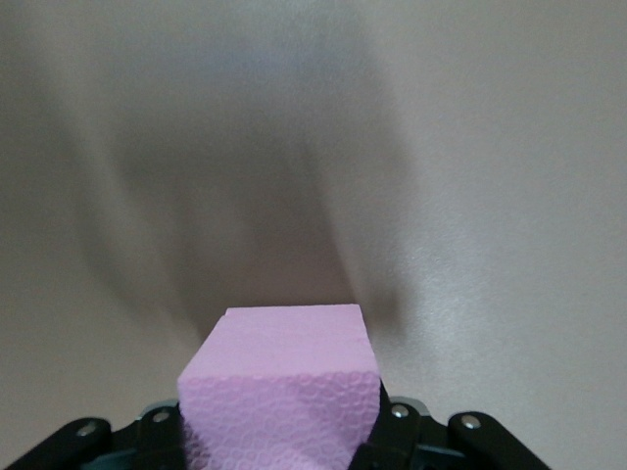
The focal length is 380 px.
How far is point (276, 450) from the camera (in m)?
0.110
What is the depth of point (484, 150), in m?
0.159
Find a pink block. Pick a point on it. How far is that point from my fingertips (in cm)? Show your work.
Where the fingertips would meet: at (290, 374), depth ~ 16.4 cm
Pink block: at (279, 387), depth ~ 10.7 cm
Ahead = object depth - fingertip depth = 10.7 - 16.4 = -5.7 cm
Right of the fingertips ~ 0.1 cm
Down from the fingertips ~ -1.7 cm
Total distance = sqrt(ahead**2 + right**2 + down**2) = sqrt((-5.7)**2 + 0.1**2 + (-1.7)**2) = 5.9 cm
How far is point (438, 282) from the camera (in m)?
0.166
